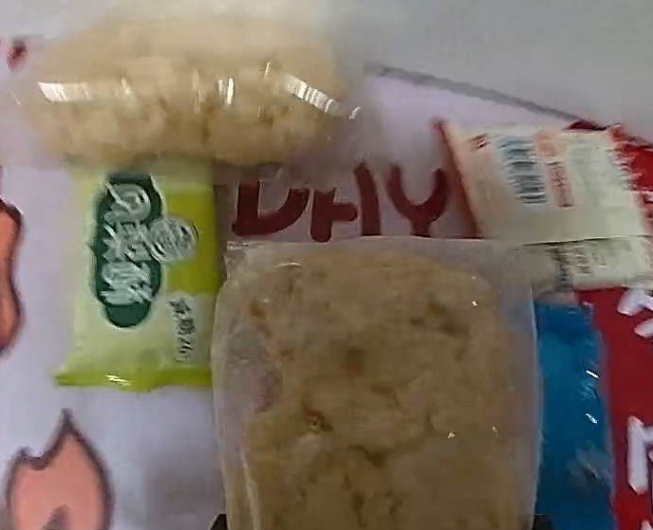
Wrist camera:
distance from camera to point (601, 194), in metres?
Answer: 0.189 m
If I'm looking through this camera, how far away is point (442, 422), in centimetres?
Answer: 9.7 cm
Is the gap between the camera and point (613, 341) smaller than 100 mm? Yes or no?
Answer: no
